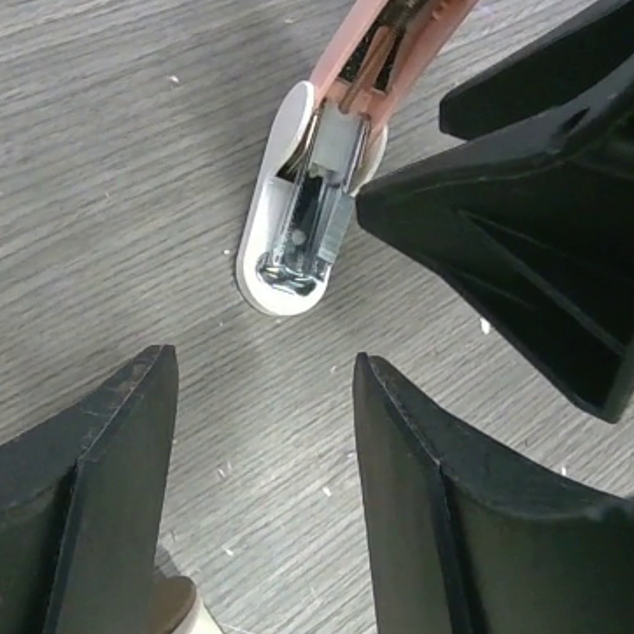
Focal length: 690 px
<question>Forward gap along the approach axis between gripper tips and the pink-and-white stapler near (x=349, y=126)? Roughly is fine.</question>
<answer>Approx. 0.08 m.</answer>
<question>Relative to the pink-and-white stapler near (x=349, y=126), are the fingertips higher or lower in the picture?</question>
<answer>Lower.</answer>
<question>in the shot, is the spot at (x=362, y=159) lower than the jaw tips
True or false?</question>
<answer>False.</answer>
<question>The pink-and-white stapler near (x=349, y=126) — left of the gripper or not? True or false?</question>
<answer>false</answer>
